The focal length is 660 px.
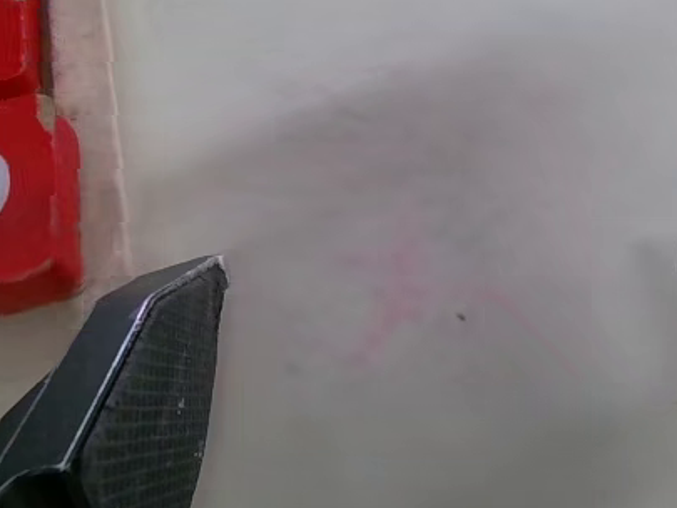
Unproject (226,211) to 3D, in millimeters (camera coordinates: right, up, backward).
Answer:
(-19, 7, -116)

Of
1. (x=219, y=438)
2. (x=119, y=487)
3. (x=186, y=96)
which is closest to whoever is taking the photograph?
(x=119, y=487)

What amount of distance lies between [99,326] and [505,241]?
0.073m

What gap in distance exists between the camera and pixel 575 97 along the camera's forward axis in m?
0.134

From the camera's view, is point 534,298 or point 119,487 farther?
point 534,298

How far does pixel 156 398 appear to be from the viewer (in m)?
0.073

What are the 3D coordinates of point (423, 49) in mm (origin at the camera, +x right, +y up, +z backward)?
(18, 43, -137)

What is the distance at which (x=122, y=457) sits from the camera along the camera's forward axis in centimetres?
6.5

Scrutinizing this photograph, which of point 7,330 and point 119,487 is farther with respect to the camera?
point 7,330

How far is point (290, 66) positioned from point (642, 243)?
0.076m

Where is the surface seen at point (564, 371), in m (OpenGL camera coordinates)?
(0.037, -0.019, -0.107)

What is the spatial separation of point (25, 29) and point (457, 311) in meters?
0.089

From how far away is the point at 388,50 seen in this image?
13.6 cm

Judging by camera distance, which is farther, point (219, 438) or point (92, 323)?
point (219, 438)

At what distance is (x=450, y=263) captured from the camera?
0.116 m

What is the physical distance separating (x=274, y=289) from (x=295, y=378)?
15mm

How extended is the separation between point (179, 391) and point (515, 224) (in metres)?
0.069

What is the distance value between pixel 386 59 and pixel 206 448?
0.275ft

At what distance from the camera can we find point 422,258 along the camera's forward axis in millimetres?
116

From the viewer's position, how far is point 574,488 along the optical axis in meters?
0.098

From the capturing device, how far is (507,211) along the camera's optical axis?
12.1 cm

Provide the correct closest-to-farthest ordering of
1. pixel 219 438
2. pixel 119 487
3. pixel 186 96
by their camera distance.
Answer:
pixel 119 487, pixel 219 438, pixel 186 96

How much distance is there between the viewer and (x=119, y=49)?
0.128 meters
